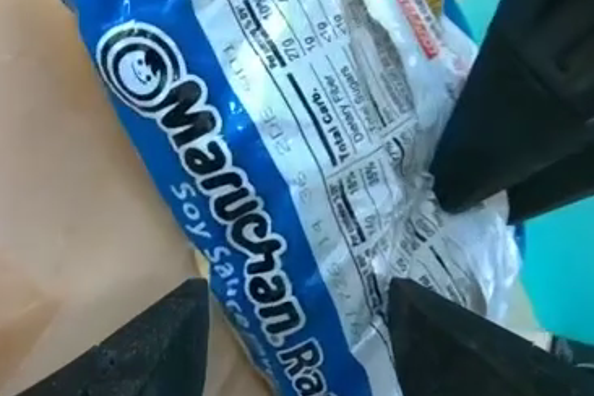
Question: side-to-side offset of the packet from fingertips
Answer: Left: 0.2 inches.

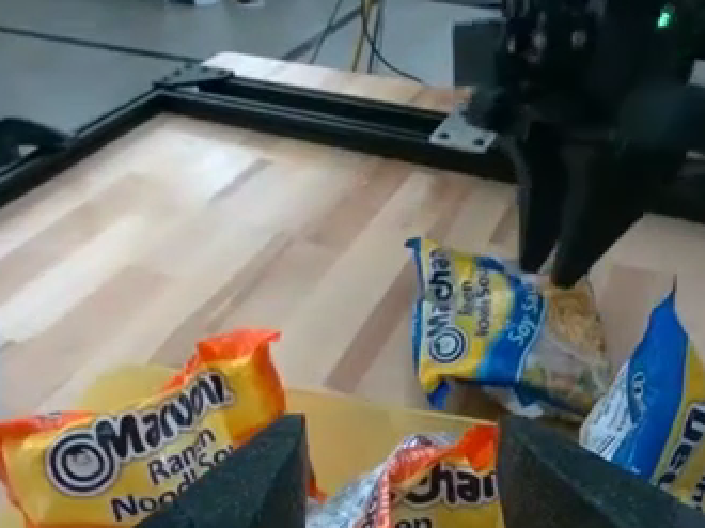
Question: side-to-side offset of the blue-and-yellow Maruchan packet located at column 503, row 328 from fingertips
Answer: Right: 3.0 inches.

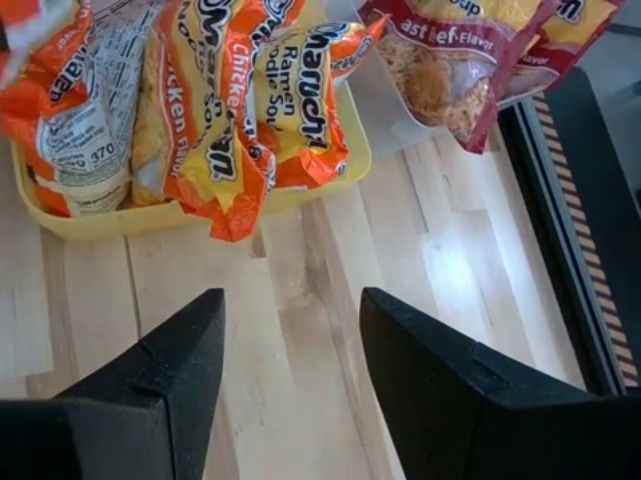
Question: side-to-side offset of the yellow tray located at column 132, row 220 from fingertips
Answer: Left: 3.1 inches.

